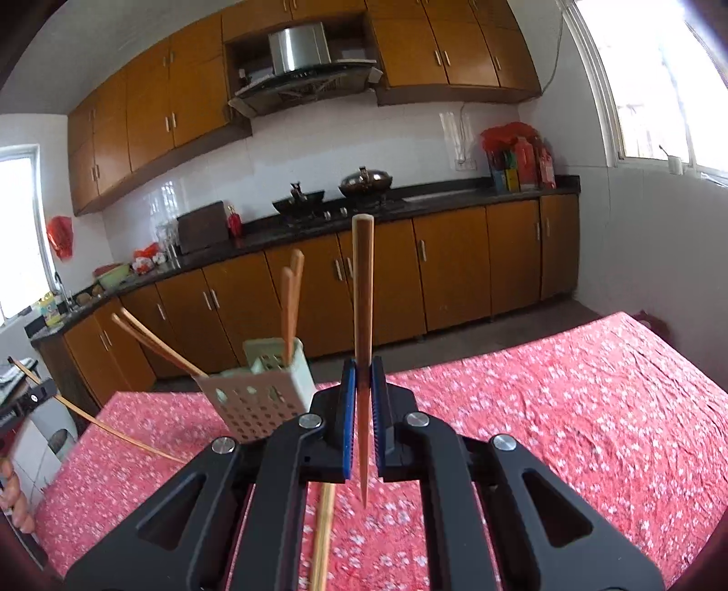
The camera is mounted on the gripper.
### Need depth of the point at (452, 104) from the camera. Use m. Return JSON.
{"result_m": 1.64}

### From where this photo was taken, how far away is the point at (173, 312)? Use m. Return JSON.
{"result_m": 1.43}

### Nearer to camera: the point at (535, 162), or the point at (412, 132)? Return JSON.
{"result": "point at (535, 162)"}

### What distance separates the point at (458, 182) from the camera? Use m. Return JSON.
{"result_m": 1.84}

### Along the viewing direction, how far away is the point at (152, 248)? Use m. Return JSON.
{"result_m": 1.76}

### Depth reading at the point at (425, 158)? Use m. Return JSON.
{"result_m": 1.78}

